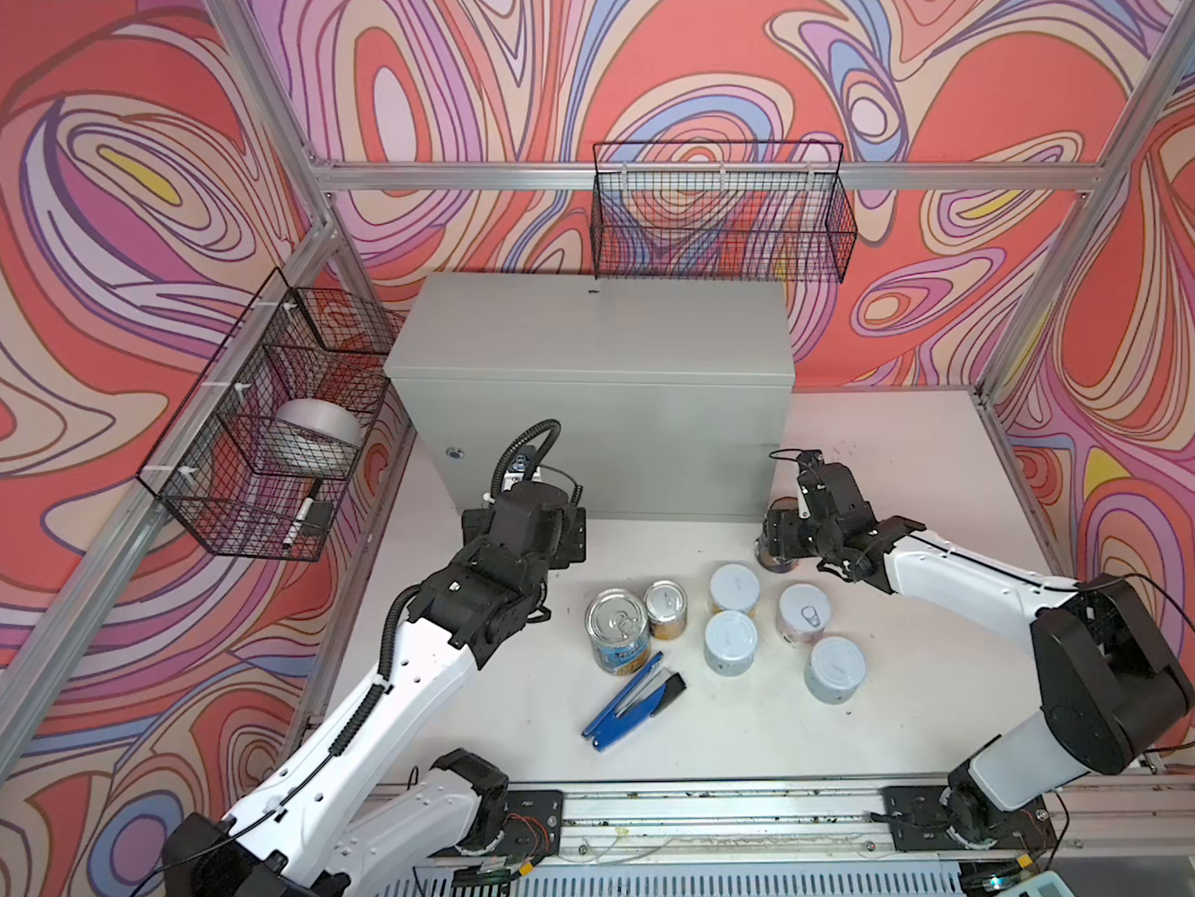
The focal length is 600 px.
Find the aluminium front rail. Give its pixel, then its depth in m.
(635, 850), 0.734 m
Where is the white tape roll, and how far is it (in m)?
(304, 433), 0.703 m
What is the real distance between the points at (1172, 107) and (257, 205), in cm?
126.8
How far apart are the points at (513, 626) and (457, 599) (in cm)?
5.8
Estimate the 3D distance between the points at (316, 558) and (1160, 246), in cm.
117.9
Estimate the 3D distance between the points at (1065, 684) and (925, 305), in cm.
84.7
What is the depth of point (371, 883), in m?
0.499
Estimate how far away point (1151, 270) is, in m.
0.856
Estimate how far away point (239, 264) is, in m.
0.788
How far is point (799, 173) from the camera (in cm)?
91.0
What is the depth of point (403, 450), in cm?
119.7
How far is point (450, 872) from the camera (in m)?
0.713
